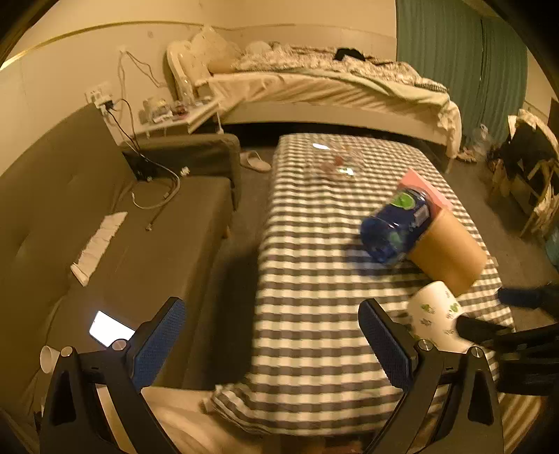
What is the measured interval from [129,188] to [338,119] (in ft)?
4.200

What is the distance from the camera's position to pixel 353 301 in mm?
218

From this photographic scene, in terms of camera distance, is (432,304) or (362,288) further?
(362,288)

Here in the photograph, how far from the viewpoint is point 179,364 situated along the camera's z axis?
1.443ft

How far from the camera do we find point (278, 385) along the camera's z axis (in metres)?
0.167

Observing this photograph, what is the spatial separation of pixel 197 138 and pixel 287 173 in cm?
53.8

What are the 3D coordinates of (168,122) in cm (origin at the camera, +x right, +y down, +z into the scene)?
(-50.7, -58.0, 86.6)

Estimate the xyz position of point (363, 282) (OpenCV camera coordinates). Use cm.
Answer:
(10.8, 5.1, 23.2)

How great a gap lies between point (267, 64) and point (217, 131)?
0.596 m

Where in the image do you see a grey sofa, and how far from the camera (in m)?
(122,226), 0.623 m

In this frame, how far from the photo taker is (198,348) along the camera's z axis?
0.658 meters

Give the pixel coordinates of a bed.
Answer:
[314, 87]

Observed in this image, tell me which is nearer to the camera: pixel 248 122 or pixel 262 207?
pixel 262 207

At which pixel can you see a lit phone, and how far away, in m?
(110,328), 0.385 m

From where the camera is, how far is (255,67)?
1.129 metres

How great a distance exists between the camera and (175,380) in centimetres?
40.8

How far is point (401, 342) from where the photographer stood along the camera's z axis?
0.222 feet

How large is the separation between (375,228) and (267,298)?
146 mm

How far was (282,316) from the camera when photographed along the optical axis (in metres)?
0.214

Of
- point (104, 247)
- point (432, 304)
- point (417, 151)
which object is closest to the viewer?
point (432, 304)
